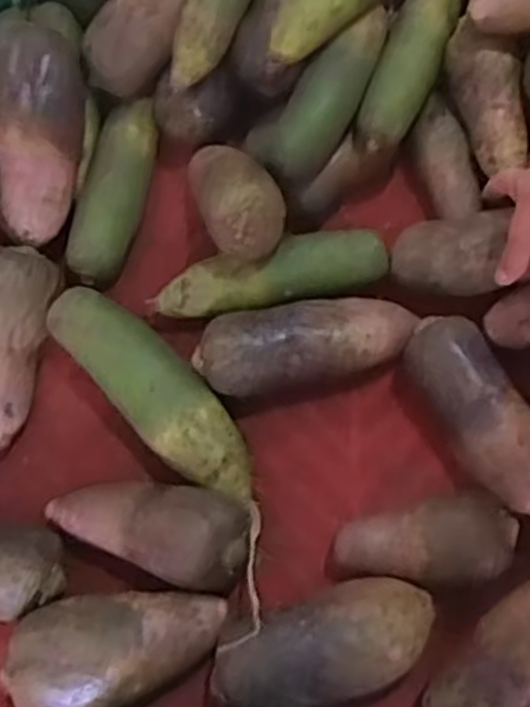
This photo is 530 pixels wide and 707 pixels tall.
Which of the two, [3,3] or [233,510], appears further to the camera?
[3,3]

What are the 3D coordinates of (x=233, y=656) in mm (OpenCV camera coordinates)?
(-22, 208, 544)

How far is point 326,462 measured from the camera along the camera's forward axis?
652mm

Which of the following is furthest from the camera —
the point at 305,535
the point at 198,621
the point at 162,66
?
the point at 162,66

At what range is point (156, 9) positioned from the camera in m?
0.695

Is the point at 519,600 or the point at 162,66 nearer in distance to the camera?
the point at 519,600

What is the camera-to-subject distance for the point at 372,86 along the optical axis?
663mm

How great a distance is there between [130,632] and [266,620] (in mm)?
96

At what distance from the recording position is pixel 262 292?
0.667 m

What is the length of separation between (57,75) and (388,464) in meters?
0.443

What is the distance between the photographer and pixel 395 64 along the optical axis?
0.658 m

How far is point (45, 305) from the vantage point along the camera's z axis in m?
0.662

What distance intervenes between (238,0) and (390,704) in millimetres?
589

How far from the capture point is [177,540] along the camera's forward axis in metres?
0.569

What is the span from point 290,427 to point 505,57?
14.54 inches

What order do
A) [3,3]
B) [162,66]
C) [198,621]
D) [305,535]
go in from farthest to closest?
[3,3]
[162,66]
[305,535]
[198,621]

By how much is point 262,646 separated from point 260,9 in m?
0.530

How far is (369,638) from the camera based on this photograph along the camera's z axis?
0.535m

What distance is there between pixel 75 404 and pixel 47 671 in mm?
224

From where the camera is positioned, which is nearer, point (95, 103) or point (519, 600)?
point (519, 600)

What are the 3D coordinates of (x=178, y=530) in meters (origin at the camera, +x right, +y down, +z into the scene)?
(-0.062, 0.128, 0.570)

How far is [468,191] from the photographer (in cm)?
66.9

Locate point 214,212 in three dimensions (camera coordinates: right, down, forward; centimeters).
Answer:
(-4.0, -11.3, 61.7)
